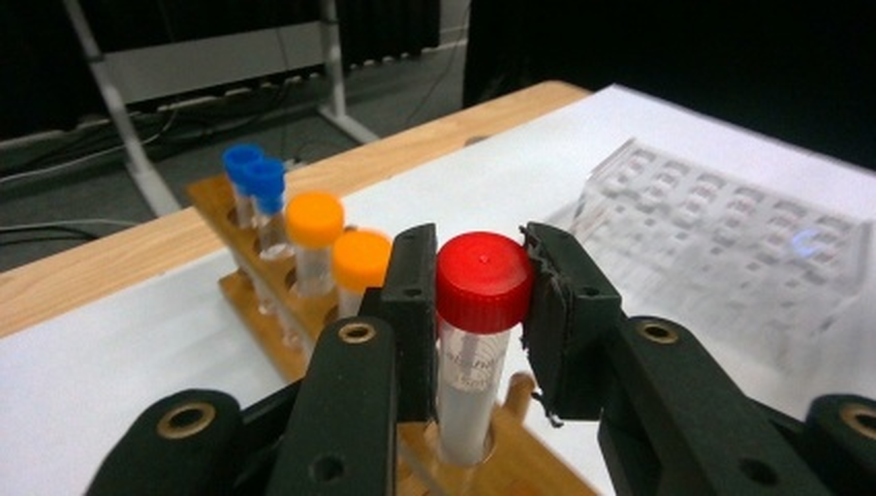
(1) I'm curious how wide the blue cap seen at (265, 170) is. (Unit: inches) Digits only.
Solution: 0.6
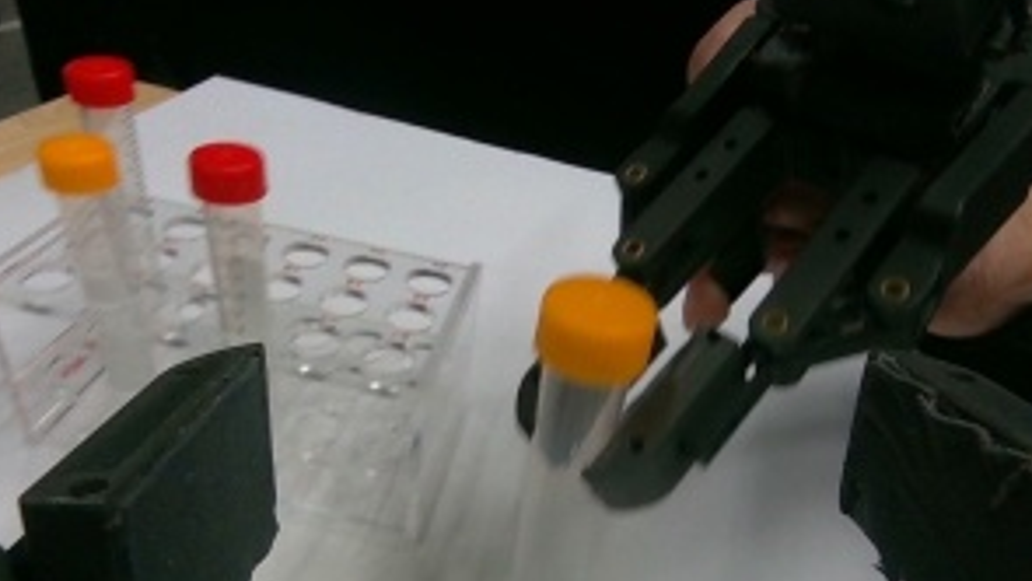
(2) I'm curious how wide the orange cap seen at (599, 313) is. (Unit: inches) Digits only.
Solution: 0.8
